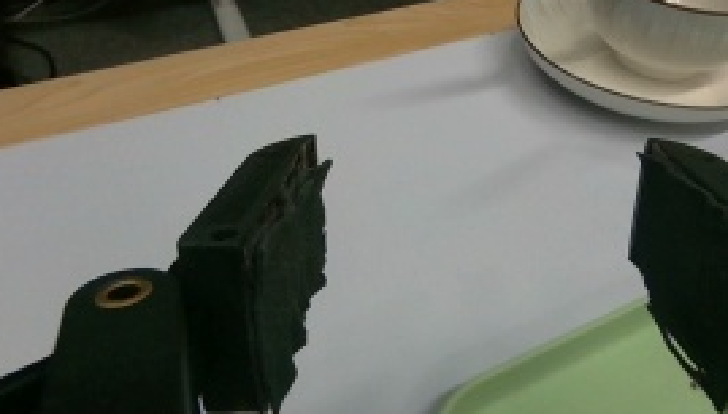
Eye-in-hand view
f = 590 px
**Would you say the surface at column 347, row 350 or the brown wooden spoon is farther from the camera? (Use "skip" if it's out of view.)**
skip

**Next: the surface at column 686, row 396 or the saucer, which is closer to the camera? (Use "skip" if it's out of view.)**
The nearer one is the surface at column 686, row 396.

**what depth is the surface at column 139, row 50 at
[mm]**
I'd estimate 1637 mm.

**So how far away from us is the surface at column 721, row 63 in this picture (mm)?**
Its depth is about 324 mm.

